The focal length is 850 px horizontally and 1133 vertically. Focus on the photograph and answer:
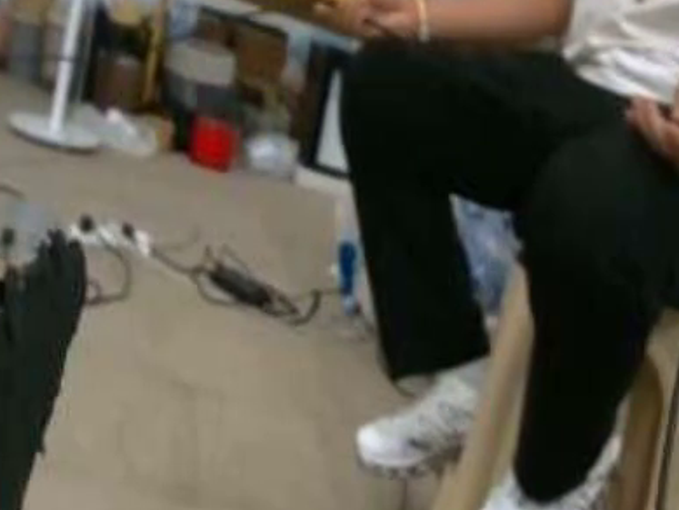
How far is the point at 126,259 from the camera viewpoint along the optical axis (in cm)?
227.1

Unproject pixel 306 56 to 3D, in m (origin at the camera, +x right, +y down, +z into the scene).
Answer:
(-0.176, -0.824, 4.691)

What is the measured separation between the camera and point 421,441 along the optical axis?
1.280 metres

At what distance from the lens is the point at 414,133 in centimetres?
121.7

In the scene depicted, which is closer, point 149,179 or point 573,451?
point 573,451

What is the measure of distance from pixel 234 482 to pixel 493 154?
587mm

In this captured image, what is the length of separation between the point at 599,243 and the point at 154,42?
334.6cm

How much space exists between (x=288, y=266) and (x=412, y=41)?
1.457 meters

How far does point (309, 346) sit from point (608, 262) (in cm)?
128.3

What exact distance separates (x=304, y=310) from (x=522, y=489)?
1282 mm

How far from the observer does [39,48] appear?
13.843 feet

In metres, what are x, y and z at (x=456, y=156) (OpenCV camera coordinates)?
(0.170, -0.108, 1.217)

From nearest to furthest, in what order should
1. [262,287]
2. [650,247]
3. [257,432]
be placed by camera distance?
[650,247]
[257,432]
[262,287]

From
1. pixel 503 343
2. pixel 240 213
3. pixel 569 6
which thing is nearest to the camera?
pixel 503 343

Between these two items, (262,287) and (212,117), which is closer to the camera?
(262,287)

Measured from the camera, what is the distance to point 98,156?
3.263 metres

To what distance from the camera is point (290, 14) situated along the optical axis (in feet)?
14.073

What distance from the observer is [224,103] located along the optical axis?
4011mm

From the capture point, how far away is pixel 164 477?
53.50 inches

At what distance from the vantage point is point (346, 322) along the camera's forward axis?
2.349m

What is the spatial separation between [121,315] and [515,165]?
3.449ft

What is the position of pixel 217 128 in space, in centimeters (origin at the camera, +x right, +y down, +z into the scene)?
(-52.0, -41.2, 367.2)

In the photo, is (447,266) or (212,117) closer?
(447,266)
